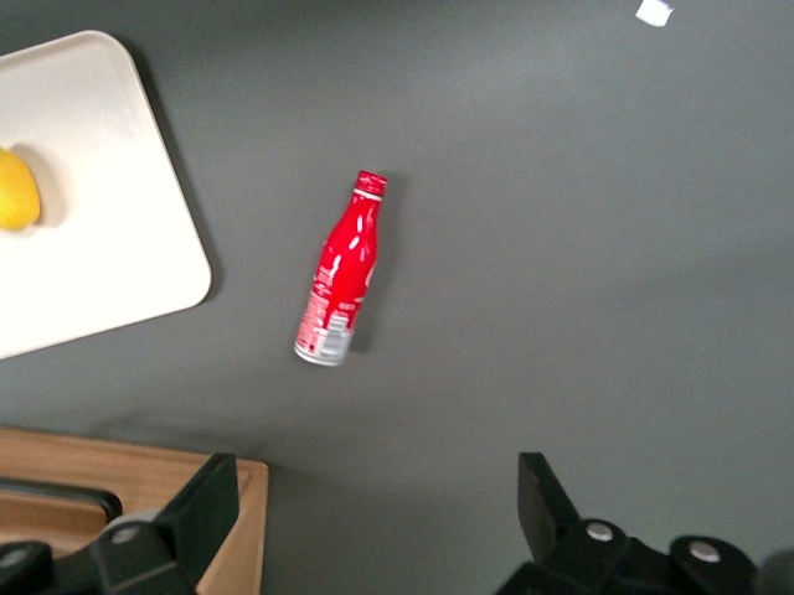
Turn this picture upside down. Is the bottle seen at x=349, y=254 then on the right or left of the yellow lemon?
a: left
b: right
a

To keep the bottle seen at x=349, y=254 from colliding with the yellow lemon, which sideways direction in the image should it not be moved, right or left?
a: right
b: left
b

